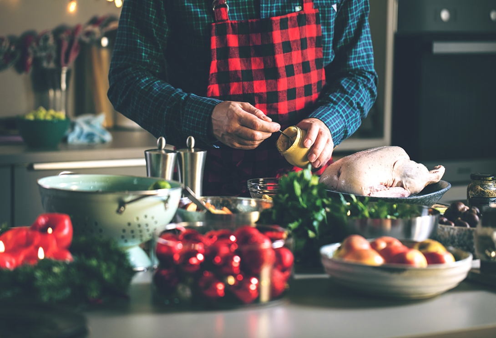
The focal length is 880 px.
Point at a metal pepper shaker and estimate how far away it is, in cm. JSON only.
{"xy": [192, 166], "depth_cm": 183.0}
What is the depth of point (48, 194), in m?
1.603
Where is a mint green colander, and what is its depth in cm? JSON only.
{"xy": [112, 207], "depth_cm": 153.8}
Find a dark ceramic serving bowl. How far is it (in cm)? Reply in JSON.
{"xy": [413, 199], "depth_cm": 185.4}
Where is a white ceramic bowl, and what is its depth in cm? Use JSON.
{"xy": [396, 275], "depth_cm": 142.5}
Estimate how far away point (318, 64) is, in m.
2.457
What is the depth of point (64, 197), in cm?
156.3
